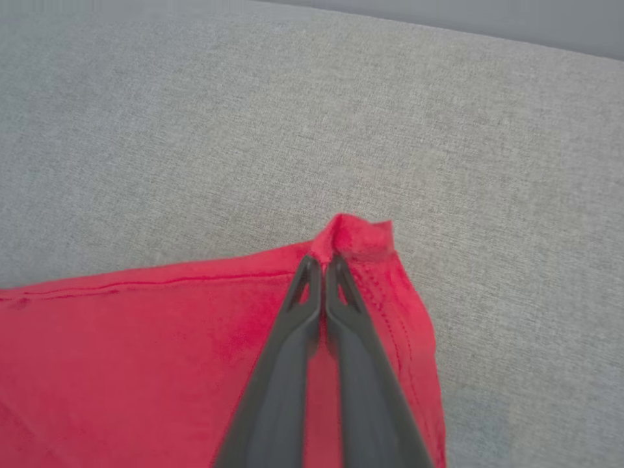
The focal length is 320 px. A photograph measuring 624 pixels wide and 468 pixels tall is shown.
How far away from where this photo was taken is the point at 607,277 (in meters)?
0.17

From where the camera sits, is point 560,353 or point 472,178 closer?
point 560,353

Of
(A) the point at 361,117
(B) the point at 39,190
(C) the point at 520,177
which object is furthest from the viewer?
(B) the point at 39,190

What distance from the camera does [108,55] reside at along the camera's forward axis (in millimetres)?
264

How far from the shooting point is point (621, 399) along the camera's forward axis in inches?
6.08

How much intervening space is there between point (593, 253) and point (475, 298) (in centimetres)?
7.0

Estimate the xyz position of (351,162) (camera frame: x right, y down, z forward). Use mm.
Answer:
(25, -46, 205)

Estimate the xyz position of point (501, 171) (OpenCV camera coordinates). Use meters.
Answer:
(0.115, -0.038, 0.191)

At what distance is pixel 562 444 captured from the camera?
0.15m

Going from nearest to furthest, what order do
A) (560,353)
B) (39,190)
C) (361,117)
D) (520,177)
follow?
1. (560,353)
2. (520,177)
3. (361,117)
4. (39,190)

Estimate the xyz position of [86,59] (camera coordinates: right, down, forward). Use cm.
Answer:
(-19.6, -15.2, 26.7)

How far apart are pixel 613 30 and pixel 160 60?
486mm

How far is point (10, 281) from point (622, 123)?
0.43 m

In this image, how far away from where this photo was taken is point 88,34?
277 mm

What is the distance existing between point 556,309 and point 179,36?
33.1 centimetres

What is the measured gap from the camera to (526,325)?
0.17 metres

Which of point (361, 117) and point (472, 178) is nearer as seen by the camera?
point (472, 178)

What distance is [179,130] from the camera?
0.754 feet

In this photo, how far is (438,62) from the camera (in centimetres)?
22.0

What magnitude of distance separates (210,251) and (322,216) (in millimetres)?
75

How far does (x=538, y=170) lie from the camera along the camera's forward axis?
18.8 cm

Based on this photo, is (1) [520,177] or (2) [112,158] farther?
(2) [112,158]

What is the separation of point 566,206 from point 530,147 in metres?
0.04
